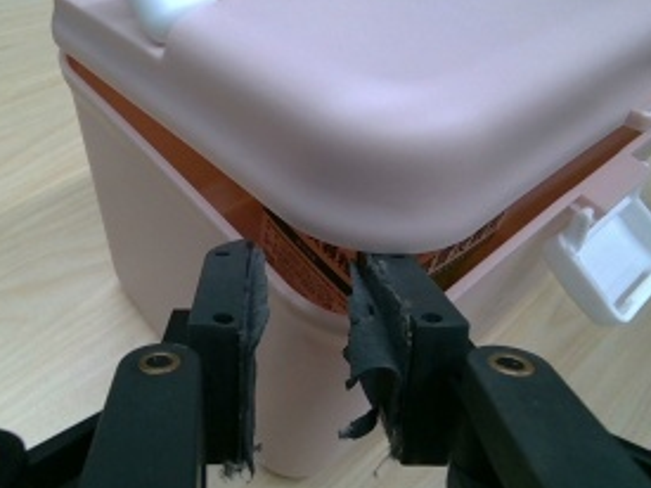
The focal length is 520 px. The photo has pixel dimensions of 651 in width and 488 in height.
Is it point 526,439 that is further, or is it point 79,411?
point 79,411

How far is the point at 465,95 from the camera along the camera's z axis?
96mm

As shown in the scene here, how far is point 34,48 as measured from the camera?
391mm

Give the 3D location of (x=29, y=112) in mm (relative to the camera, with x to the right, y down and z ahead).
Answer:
(-206, -92, 337)

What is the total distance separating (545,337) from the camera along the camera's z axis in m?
0.285

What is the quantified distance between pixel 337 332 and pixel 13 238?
0.237 metres

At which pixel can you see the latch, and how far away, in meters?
(614, 259), 0.177 meters

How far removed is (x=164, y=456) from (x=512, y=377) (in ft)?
0.151

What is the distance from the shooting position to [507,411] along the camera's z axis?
0.211ft

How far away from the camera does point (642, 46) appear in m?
0.156

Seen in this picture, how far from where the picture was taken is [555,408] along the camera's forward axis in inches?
2.58

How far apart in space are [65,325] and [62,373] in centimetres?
2.6

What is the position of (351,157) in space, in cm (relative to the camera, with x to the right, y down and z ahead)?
(0.4, -1.5, 9.1)

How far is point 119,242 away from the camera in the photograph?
0.706 feet

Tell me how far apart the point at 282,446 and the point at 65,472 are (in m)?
0.130

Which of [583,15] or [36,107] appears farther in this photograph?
[36,107]

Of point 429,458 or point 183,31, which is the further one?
point 183,31

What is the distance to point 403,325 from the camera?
8.0cm
